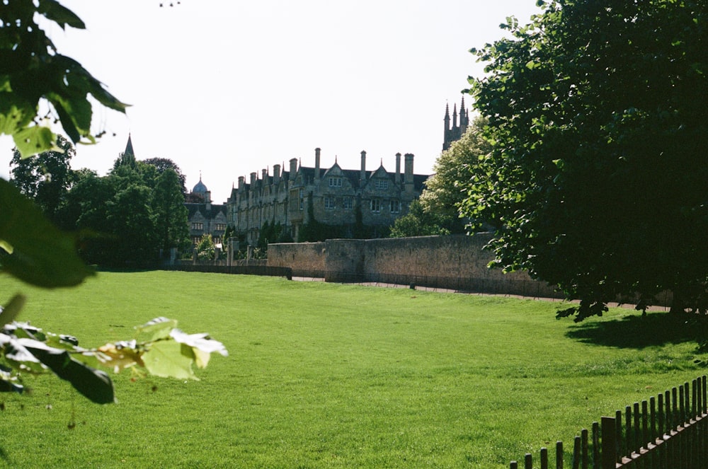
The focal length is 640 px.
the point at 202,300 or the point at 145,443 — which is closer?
the point at 145,443

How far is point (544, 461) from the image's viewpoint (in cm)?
426

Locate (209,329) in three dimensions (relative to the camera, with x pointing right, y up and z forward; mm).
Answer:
(-4918, -3238, 21984)

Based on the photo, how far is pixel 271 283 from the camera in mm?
51000

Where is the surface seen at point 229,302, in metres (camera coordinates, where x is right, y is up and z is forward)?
(-6.81, -3.72, 35.28)

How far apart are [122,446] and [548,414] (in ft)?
21.4

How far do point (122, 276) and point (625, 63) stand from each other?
54508 mm

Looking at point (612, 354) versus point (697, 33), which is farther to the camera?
point (612, 354)

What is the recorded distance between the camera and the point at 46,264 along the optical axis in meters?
0.61

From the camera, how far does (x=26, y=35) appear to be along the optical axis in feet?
4.05

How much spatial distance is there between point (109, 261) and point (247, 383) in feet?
219

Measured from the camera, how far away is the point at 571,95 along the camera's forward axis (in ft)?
40.0

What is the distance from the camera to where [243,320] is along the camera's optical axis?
25594 millimetres

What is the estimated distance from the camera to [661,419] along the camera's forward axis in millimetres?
5875

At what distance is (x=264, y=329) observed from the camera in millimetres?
22391

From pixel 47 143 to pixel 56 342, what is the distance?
1.33 feet

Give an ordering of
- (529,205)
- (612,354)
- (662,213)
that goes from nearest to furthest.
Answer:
1. (662,213)
2. (529,205)
3. (612,354)

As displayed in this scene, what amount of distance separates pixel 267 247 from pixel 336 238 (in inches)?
333

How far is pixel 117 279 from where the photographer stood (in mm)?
52250

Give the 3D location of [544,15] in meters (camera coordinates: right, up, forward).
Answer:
(4.05, 4.67, 13.71)

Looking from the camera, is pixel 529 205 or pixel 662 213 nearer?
pixel 662 213

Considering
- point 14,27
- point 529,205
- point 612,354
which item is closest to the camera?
point 14,27

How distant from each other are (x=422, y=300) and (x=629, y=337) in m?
17.5
